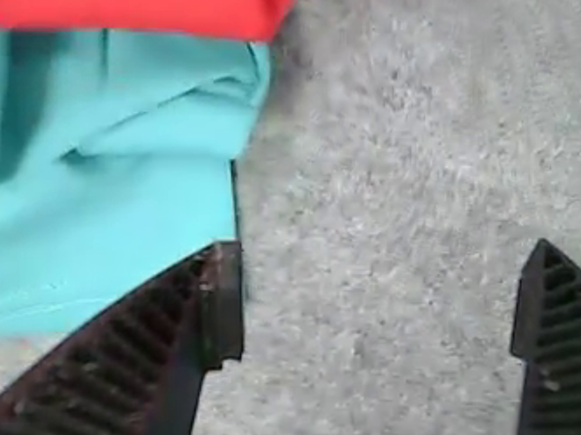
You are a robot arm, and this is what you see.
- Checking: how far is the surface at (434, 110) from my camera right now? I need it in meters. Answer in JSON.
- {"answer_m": 0.212}
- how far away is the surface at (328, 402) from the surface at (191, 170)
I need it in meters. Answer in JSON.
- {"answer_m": 0.087}
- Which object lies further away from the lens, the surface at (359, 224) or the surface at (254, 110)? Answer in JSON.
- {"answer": "surface at (359, 224)"}
